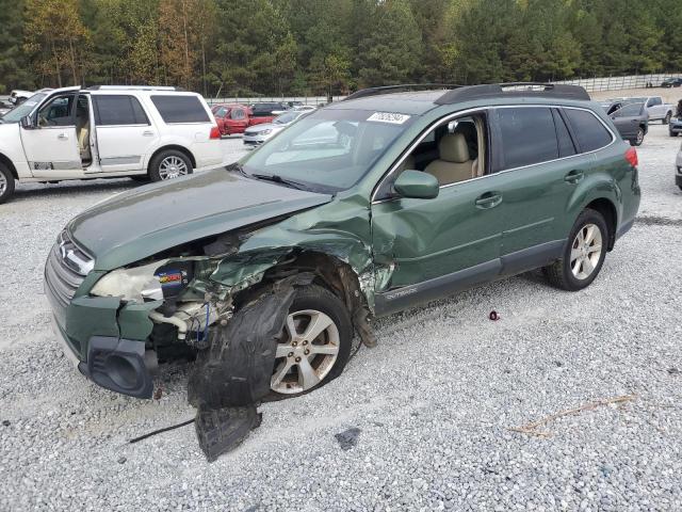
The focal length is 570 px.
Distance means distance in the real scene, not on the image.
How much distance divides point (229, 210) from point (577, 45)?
8746cm

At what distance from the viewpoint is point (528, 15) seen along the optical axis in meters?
78.3

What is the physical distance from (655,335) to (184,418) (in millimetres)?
3463

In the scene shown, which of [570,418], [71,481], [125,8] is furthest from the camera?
[125,8]

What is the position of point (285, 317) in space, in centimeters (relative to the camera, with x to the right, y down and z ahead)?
(-31, 34, 313)

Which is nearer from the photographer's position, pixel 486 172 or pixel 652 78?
pixel 486 172

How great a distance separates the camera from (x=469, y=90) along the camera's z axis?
417 cm

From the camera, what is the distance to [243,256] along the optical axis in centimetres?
308

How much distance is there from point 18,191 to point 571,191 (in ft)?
32.5

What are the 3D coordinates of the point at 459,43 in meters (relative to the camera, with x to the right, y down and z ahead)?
(15.57, -27.85, 74.06)

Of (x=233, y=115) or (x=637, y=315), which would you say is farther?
(x=233, y=115)

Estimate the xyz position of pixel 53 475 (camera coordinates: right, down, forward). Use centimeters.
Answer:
(-141, 108, 278)

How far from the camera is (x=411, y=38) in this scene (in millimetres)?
68312

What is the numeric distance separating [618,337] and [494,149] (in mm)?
1687

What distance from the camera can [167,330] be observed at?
3045 millimetres

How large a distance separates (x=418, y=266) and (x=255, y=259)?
1162 mm

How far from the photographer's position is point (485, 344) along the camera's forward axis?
415 cm

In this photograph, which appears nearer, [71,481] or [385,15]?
[71,481]

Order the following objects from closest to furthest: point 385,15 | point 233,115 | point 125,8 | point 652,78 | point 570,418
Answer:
point 570,418 < point 233,115 < point 125,8 < point 385,15 < point 652,78

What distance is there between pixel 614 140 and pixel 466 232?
2.24 m

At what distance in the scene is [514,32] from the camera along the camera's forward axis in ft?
239

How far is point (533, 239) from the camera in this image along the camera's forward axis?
4457 millimetres

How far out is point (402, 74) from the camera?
65.6m
